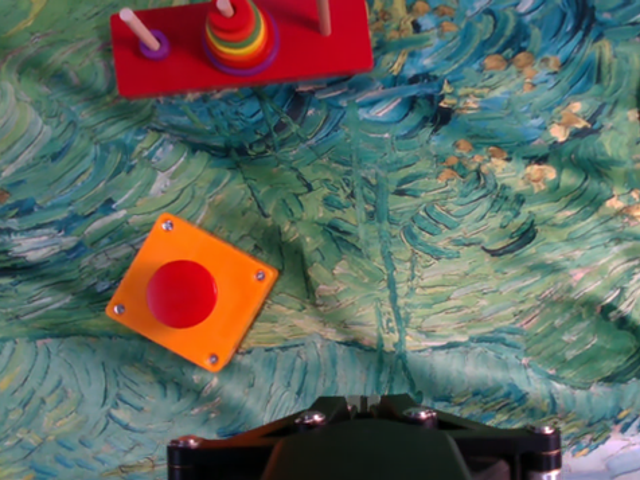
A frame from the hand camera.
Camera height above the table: 0.439 m
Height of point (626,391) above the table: 0.000 m
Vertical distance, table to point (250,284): 0.062 m
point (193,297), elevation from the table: 0.083 m
